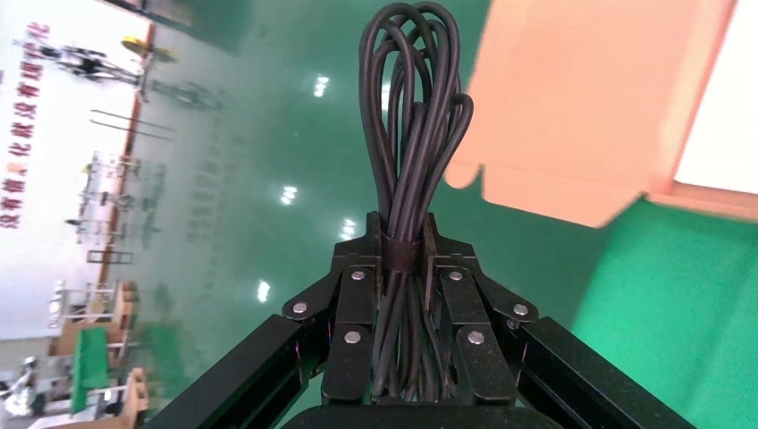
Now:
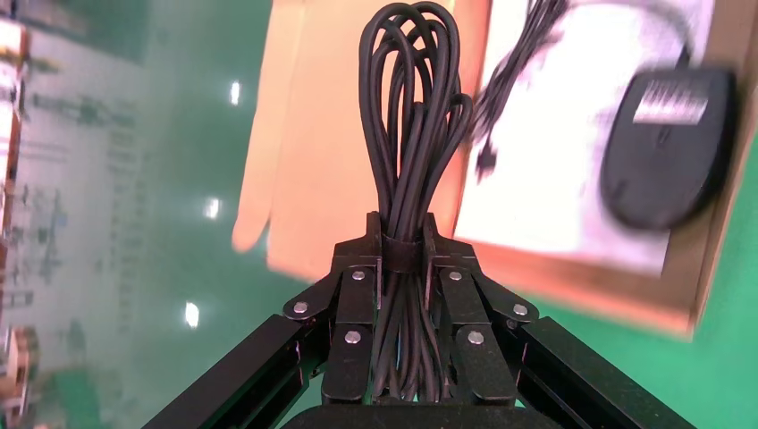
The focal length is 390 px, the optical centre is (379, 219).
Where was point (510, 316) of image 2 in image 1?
on the gripper
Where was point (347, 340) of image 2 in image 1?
on the gripper
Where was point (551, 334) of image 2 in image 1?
on the gripper
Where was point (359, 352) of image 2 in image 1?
on the gripper
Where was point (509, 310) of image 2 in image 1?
on the gripper
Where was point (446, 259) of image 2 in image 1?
on the gripper
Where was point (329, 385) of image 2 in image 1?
on the gripper
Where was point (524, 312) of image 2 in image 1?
on the gripper
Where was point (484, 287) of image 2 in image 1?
on the gripper
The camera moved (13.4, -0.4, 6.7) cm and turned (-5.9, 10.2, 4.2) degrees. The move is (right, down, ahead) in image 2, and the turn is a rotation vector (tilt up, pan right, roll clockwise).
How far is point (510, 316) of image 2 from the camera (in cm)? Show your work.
Same point in image 1: it moves with the camera, so can't triangulate
Estimated depth ≈ 10.6 cm
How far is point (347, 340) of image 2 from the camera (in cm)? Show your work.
Same point in image 1: it moves with the camera, so can't triangulate
Estimated depth ≈ 9.4 cm
